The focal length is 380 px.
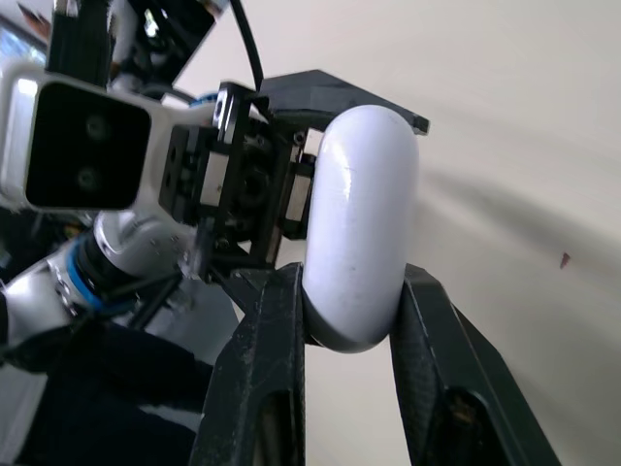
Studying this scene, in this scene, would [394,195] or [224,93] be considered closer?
[394,195]

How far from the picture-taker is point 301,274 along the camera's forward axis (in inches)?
3.31

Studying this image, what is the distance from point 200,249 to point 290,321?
80 millimetres

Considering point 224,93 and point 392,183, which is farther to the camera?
point 224,93

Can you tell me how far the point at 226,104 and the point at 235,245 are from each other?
5.3cm

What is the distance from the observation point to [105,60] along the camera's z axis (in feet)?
0.434

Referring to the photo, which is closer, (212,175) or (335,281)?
(335,281)

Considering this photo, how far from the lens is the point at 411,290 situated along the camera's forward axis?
0.246 ft

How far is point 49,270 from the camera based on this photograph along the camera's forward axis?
0.273 metres

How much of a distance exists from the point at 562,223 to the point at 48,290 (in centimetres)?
32.3

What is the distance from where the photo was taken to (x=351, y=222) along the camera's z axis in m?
0.073

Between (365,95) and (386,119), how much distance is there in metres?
0.034

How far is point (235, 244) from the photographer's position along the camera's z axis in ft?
0.490

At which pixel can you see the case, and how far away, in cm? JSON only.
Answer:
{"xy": [359, 223], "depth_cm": 7.2}

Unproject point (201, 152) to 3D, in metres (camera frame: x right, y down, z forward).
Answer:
(-0.039, -0.029, 0.132)

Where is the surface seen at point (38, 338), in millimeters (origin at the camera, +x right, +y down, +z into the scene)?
(-199, 75, 271)

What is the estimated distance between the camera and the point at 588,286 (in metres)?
0.151

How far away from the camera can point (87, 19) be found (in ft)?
0.433
